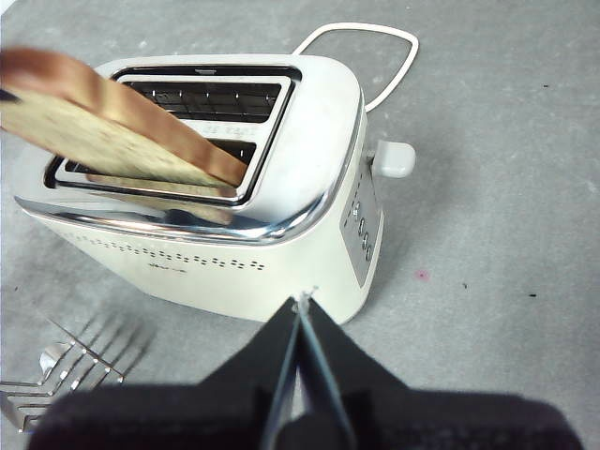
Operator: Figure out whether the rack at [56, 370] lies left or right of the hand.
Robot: left
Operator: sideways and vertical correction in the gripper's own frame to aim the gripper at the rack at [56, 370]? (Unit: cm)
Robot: left: 25.7 centimetres, down: 22.7 centimetres
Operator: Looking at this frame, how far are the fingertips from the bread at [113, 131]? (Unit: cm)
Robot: approx. 13.4 centimetres
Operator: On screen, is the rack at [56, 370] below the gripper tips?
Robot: yes
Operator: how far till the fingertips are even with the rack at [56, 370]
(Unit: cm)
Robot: approx. 23.7 centimetres
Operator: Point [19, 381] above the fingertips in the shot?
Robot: no
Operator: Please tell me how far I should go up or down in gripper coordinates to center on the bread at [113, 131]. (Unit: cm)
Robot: up: 4.0 centimetres
